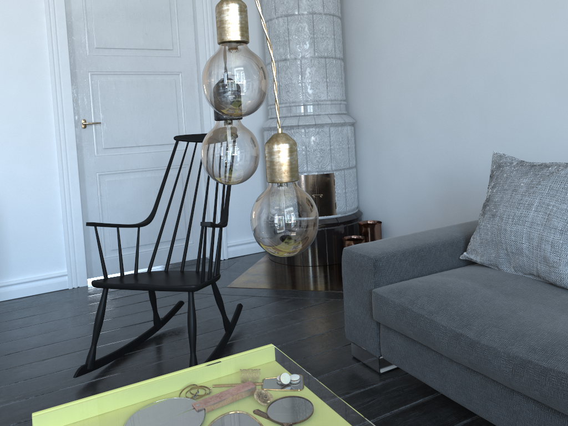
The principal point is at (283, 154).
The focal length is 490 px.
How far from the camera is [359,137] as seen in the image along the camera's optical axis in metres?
3.82

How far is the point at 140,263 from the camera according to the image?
3644 mm

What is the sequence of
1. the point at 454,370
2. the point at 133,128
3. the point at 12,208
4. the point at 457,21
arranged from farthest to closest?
1. the point at 133,128
2. the point at 12,208
3. the point at 457,21
4. the point at 454,370

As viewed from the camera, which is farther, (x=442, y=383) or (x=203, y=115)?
(x=203, y=115)

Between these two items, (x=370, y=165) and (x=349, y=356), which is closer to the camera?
(x=349, y=356)

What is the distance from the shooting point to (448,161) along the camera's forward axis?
9.96 ft

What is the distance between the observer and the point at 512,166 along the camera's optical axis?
6.68 feet

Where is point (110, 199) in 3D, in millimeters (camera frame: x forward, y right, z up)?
(3536, -1259, -327)

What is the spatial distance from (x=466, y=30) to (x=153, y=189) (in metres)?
2.42

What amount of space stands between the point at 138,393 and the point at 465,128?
336 inches

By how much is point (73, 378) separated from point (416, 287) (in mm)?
1483

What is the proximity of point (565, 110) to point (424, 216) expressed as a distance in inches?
46.3

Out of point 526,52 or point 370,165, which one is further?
point 370,165

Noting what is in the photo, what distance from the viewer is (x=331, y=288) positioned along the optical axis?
9.92ft

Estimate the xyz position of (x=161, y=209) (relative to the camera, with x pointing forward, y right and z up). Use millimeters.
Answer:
(3712, -934, -415)

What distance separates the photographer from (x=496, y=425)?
1.45 metres

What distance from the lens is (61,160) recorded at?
3.31 metres

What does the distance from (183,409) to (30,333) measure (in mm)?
7860

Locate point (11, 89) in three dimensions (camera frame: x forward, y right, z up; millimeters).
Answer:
(3186, -1778, 429)

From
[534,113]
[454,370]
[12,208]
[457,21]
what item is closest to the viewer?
[454,370]

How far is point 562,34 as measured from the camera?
2.35 metres

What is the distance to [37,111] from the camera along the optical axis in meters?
3.26

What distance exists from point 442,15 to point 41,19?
261 cm
